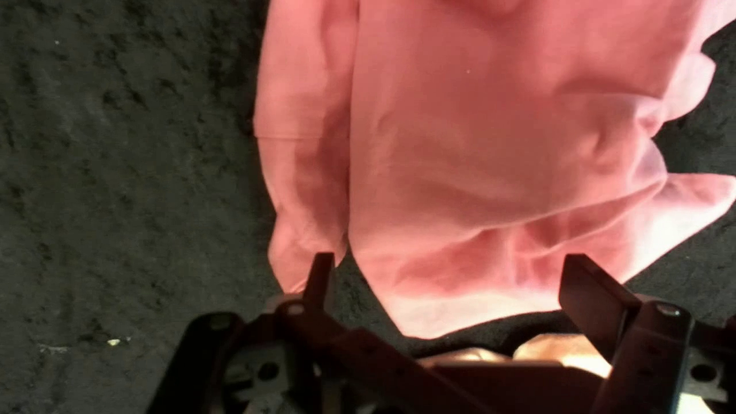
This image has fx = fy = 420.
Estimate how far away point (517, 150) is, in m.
0.147
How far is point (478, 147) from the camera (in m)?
0.152
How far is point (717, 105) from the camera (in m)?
0.231
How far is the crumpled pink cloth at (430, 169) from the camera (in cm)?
16.0
